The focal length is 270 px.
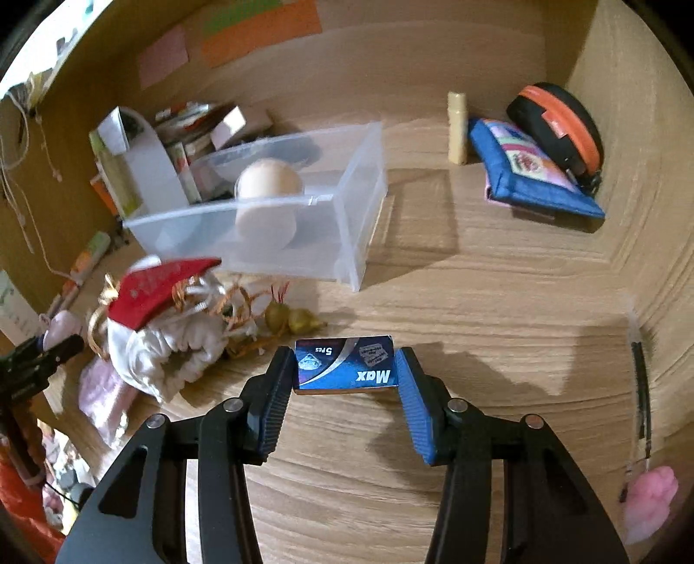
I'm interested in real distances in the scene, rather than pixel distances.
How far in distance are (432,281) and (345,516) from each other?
161 mm

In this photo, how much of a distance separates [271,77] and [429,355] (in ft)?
1.399

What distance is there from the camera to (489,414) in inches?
4.56

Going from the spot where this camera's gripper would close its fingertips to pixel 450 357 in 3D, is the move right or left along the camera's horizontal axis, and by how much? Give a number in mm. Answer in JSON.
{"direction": "right", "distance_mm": 62}

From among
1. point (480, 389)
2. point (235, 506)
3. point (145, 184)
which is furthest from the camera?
point (145, 184)

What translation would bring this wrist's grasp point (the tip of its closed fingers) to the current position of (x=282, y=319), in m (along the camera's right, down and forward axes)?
(-0.040, -0.016, 0.040)

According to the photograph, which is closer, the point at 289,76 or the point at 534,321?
the point at 534,321

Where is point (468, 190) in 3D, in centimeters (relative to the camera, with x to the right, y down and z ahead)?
(14.3, -11.1, 26.7)

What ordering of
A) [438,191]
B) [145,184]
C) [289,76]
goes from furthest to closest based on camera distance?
[145,184] → [289,76] → [438,191]

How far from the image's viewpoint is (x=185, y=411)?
0.143m

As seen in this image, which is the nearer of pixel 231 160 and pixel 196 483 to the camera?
pixel 196 483

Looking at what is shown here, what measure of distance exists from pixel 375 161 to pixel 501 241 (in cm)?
13.5

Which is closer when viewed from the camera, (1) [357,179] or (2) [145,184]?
(1) [357,179]

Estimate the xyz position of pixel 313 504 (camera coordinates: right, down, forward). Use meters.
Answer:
(-0.014, 0.107, 0.100)

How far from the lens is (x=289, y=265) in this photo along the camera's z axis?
20.2 centimetres

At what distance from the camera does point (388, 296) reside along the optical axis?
0.606 feet

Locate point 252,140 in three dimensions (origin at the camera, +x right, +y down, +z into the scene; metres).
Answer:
(-0.138, -0.225, 0.347)

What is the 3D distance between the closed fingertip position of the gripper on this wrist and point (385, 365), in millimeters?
25

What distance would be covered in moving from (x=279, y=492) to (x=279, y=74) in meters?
0.474

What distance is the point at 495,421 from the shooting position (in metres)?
0.067

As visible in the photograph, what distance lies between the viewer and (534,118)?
0.178m

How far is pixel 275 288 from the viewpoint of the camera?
0.209m

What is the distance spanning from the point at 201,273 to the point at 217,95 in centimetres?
39.7

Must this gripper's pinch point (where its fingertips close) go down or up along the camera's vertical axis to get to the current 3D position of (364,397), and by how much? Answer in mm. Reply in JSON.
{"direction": "down", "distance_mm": 23}

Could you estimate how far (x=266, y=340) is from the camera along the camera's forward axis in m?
0.168

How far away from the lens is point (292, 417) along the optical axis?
136mm

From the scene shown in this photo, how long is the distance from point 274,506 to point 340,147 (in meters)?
0.316
